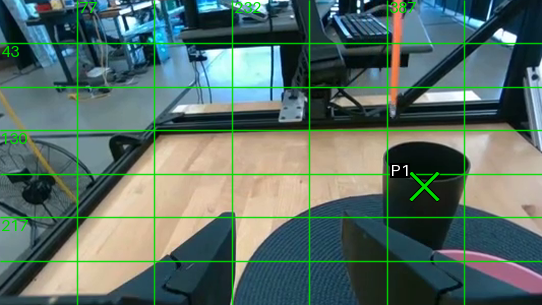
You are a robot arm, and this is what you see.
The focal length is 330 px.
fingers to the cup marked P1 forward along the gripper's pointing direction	7 inches
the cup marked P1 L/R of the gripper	right
